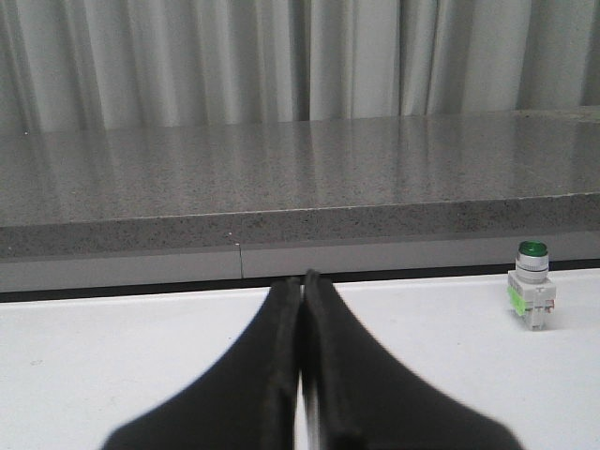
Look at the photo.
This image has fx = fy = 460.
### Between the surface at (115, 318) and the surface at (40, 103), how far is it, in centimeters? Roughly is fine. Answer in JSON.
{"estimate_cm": 80}

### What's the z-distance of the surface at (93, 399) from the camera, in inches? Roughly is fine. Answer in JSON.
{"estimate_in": 15}

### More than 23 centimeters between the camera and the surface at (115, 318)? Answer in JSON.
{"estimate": true}

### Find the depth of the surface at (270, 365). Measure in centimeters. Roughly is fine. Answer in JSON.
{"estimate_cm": 8}

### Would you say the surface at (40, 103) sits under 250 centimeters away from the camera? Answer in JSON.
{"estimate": true}

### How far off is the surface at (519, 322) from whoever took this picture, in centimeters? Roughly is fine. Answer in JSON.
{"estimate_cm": 45}

